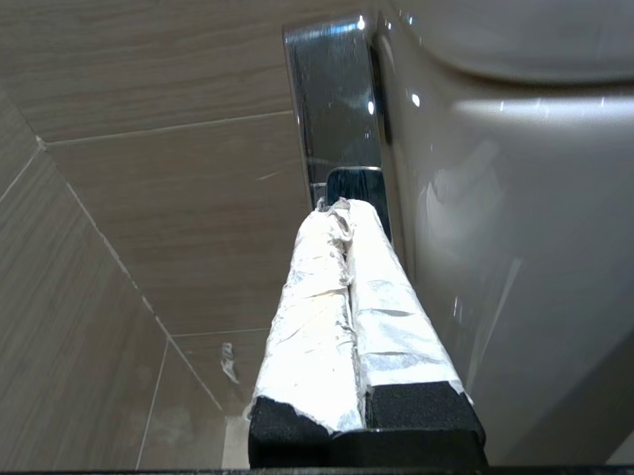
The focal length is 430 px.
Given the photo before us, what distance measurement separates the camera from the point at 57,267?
0.459m

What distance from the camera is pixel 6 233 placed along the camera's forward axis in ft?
1.351

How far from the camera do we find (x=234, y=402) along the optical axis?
0.749 m

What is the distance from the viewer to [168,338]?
59.9 centimetres

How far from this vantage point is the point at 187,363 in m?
0.651

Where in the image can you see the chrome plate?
[338,112]

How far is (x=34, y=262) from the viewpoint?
44.5 cm

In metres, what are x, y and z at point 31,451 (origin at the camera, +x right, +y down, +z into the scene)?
(-0.308, 0.231, 0.436)

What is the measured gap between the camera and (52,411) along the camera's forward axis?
1.591ft

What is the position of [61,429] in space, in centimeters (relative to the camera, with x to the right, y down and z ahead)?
(-31.2, 23.5, 49.6)

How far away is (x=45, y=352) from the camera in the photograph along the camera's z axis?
0.493 m

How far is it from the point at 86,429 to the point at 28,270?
244mm
